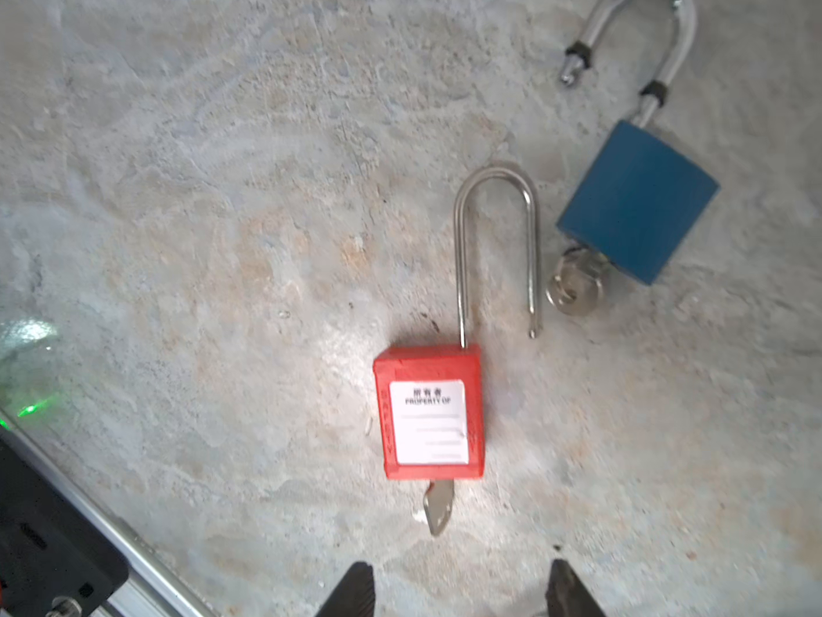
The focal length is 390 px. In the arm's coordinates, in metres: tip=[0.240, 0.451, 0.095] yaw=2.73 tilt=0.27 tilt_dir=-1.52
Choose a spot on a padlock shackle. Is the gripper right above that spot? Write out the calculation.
Padlock shackle: at (510, 173)
Spot straight below the gripper: (462, 470)
Gap right in the picture ~ 0.015 m
Gap up in the picture ~ 0.099 m
Picture right, in the arm's axes = (cos(yaw), sin(yaw)) = (cos(2.73), sin(2.73)) = (-0.916, 0.400)
Picture up, in the arm's axes = (-sin(yaw), cos(yaw)) = (-0.400, -0.916)
Move = gap right * picture right + gap up * picture up = 0.015 * (-0.916, 0.400) + 0.099 * (-0.400, -0.916) = (-0.053, -0.085) m
New position = tip + move = (0.240, 0.451) + (-0.053, -0.085) = (0.187, 0.366) m
Length of the move = sqrt((-0.053)**2 + (-0.085)**2) = 0.100 m
Lined up (within 0.02 m)? 0.100 >= 0.02, so no
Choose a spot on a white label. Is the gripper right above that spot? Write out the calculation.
White label: at (429, 403)
Spot straight below the gripper: (462, 470)
Gap right in the picture ~ -0.013 m
Gap up in the picture ~ 0.024 m
Picture right, in the arm's axes = (cos(yaw), sin(yaw)) = (cos(2.73), sin(2.73)) = (-0.916, 0.400)
Picture up, in the arm's axes = (-sin(yaw), cos(yaw)) = (-0.400, -0.916)
Move = gap right * picture right + gap up * picture up = -0.013 * (-0.916, 0.400) + 0.024 * (-0.400, -0.916) = (0.002, -0.027) m
New position = tip + move = (0.240, 0.451) + (0.002, -0.027) = (0.242, 0.424) m
Length of the move = sqrt(0.002**2 + (-0.027)**2) = 0.027 m
Lined up (within 0.02 m)? 0.027 >= 0.02, so no
